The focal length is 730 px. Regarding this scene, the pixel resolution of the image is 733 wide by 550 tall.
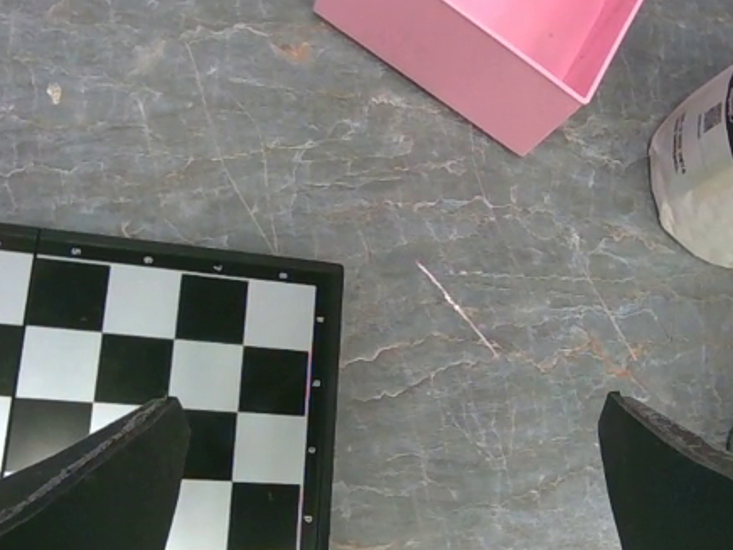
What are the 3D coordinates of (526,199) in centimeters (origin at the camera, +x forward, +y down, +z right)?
(42.8, -4.4, 9.5)

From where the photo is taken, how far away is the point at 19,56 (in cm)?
37.3

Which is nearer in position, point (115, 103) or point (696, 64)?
point (115, 103)

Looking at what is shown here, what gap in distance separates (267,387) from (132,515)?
230 mm

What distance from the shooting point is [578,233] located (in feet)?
1.418

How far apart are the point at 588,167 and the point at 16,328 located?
0.327m

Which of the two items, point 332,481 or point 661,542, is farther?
point 332,481

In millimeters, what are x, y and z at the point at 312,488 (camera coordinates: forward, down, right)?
(339, 101, -25)

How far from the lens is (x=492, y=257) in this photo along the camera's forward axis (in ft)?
1.356

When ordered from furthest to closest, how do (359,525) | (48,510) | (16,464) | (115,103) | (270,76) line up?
1. (270,76)
2. (115,103)
3. (359,525)
4. (16,464)
5. (48,510)

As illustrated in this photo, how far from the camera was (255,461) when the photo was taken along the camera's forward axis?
336mm

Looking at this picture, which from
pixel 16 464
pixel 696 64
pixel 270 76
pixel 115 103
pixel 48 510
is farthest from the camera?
pixel 696 64

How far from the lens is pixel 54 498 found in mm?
91

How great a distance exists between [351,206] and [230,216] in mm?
65

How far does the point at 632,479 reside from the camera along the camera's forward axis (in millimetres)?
125

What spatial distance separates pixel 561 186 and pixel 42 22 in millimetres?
295

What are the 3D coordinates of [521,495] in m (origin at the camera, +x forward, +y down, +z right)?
(0.381, 0.118, 0.083)

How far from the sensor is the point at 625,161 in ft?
1.491

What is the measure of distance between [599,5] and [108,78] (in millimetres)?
303

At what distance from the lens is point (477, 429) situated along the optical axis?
38.5 centimetres

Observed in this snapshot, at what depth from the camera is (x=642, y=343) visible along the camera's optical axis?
424 mm

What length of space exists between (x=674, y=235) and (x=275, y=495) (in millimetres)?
287
